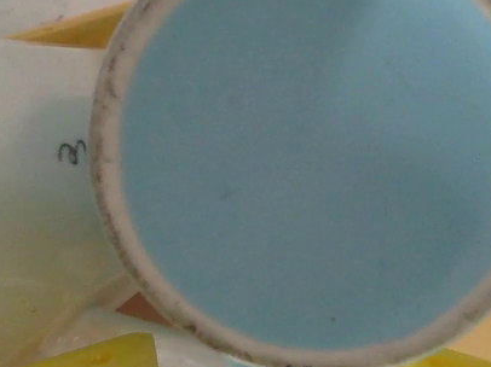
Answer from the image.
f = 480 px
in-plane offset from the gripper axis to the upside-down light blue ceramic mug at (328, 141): right: 0.3 inches, up: 2.0 inches
